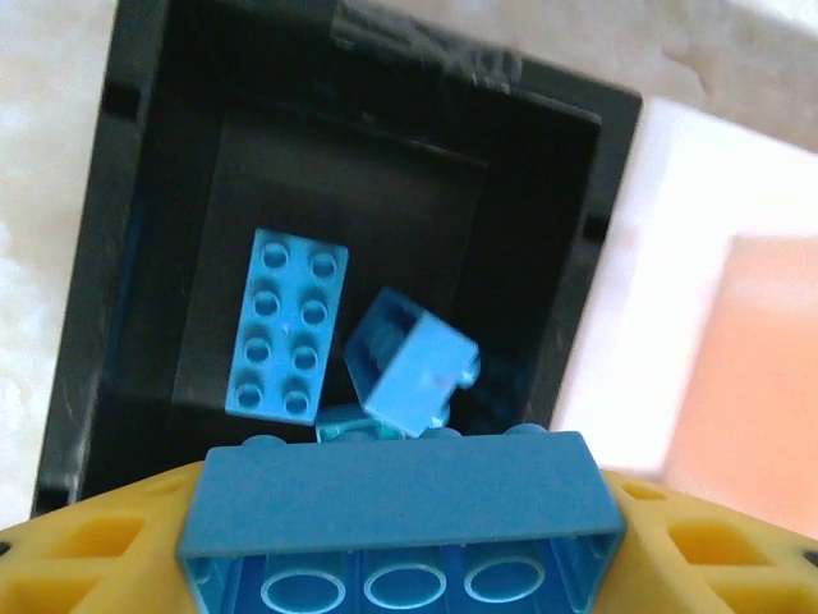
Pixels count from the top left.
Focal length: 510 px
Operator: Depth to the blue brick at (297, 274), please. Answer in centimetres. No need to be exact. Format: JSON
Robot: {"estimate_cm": 17}
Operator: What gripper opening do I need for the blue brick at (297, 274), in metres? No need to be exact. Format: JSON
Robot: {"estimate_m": 0.03}
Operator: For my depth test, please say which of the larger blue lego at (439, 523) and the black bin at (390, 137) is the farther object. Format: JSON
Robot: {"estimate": "black bin"}
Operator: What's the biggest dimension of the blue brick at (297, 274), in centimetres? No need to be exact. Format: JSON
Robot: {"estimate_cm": 6}
